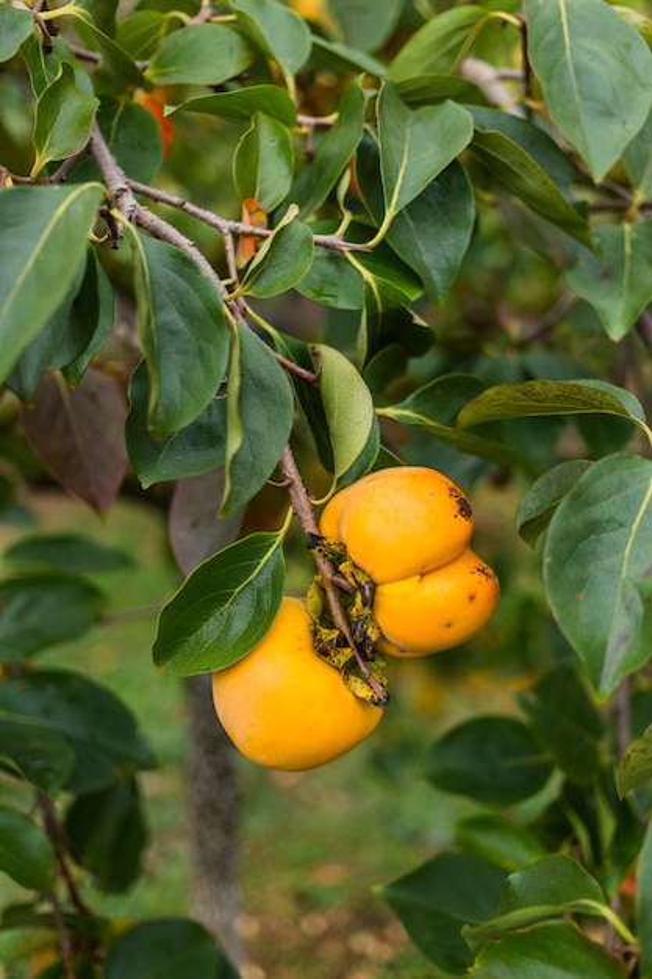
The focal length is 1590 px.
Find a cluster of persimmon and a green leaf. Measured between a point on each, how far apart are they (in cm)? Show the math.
Cluster of persimmon: pixel (379, 607), depth ≈ 64.4 cm
Green leaf: pixel (179, 335), depth ≈ 59.4 cm
Difference across the image ≈ 13.0 cm
Depth difference = 64.4 - 59.4 = 5.0 cm
Straight-line distance = √(difference across the image² + depth difference²) = √(13.0² + 5.0²) = 13.9 cm
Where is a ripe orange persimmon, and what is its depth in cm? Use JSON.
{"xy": [415, 557], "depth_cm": 63.7}
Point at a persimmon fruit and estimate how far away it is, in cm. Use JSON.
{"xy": [290, 699], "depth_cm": 63.3}
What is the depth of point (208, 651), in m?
0.646
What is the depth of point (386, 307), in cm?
75.2
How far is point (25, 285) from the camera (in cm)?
54.8
